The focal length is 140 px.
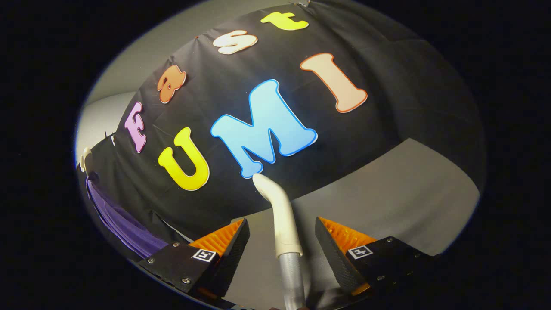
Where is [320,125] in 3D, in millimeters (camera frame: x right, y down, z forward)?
(148, -144, 485)

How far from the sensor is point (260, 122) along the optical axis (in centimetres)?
49.6

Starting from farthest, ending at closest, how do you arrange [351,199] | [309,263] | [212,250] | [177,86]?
[177,86]
[351,199]
[309,263]
[212,250]

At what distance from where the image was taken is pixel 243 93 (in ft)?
1.532

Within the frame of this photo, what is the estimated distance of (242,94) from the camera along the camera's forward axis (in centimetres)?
46.8

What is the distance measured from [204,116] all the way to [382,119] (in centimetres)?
74.6

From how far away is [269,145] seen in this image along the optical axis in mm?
520

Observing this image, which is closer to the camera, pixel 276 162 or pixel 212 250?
pixel 212 250

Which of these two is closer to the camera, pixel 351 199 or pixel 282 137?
pixel 351 199

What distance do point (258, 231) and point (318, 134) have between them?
0.410m

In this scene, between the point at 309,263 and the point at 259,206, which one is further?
the point at 259,206

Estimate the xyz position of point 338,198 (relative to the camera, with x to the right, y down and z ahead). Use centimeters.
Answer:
(10.8, 8.0, 23.5)

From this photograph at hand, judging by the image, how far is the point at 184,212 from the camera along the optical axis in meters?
0.663

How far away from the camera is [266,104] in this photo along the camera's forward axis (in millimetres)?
474

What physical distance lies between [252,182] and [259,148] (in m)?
0.174

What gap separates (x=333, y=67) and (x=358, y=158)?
430 millimetres

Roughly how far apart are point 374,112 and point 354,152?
0.215 meters

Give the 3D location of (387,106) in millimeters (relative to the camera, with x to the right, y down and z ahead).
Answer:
(456, -266, 428)

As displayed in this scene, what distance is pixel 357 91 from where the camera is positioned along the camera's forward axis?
0.429 meters

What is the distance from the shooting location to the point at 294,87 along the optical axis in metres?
0.448

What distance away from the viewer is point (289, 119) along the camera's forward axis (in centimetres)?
48.4

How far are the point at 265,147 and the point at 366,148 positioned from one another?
0.402 metres

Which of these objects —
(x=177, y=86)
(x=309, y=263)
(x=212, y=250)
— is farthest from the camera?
(x=177, y=86)
